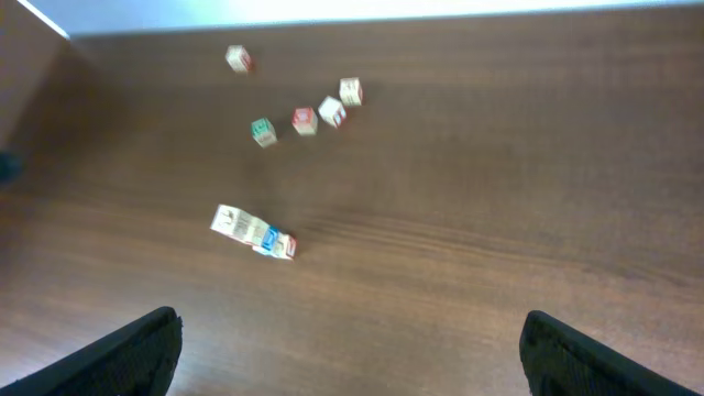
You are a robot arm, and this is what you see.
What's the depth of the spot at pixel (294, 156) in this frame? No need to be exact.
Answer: It's about 59 centimeters away.
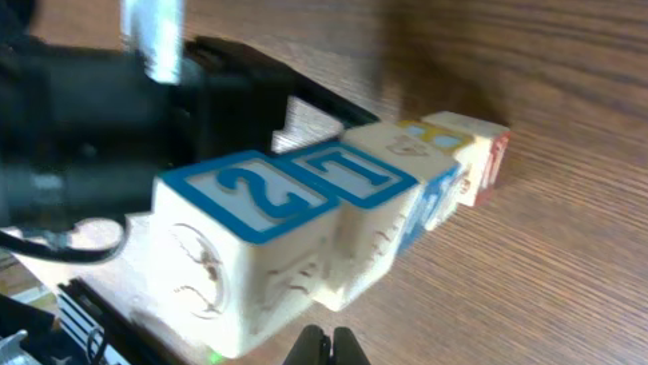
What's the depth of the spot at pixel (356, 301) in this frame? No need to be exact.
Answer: It's about 26 centimeters away.
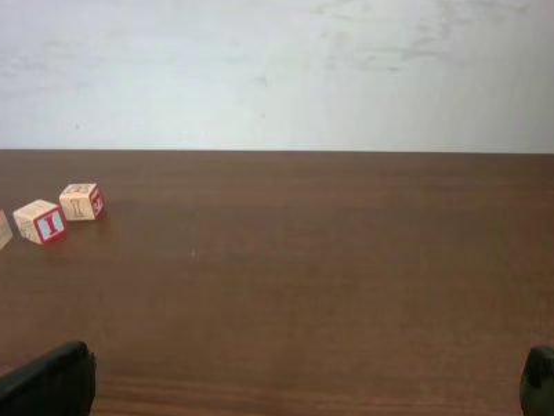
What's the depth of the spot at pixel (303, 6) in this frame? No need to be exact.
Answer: It's about 53 centimeters away.
